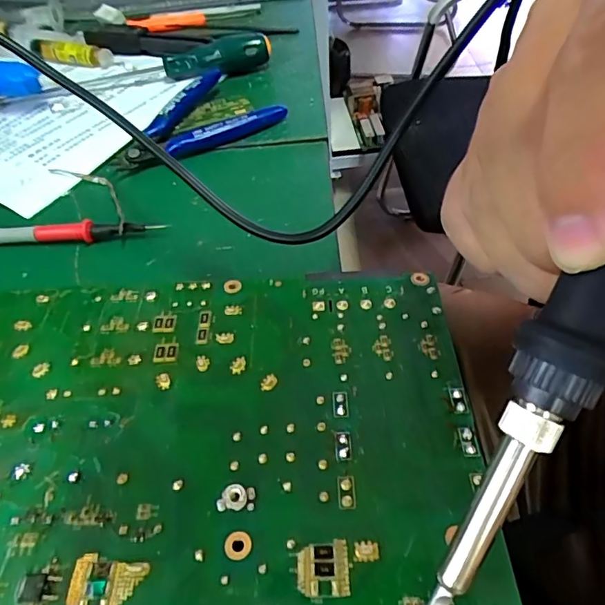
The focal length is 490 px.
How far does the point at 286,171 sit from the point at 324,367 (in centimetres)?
18.0

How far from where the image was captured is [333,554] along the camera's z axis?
0.452ft

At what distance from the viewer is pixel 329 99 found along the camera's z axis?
1494 mm

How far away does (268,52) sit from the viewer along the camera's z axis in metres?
0.408

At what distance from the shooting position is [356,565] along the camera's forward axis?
0.445 feet

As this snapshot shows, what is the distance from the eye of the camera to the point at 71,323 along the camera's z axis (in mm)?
200

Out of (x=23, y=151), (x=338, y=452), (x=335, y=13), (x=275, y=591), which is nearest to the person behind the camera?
(x=275, y=591)

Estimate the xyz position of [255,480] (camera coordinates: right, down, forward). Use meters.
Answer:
(-0.014, 0.055, 0.153)

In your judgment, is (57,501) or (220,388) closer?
(57,501)

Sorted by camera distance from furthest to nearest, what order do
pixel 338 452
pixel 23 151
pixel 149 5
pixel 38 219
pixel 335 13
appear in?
pixel 335 13 > pixel 149 5 > pixel 23 151 > pixel 38 219 > pixel 338 452

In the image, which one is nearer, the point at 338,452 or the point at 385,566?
the point at 385,566

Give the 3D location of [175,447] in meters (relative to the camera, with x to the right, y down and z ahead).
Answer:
(-0.042, 0.047, 0.162)

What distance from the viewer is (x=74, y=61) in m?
0.447

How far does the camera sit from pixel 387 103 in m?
1.198

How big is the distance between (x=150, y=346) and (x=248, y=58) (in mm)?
311

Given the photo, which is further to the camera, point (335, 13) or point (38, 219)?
point (335, 13)

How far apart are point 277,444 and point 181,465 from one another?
0.031 m

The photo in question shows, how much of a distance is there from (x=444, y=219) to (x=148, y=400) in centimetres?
11.9

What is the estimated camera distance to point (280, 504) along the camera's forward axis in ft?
0.486

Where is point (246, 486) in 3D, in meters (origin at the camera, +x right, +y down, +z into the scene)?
(-0.017, 0.057, 0.152)

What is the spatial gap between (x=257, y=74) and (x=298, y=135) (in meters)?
0.104

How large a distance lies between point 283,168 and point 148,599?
256 millimetres

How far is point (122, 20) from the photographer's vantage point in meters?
0.494
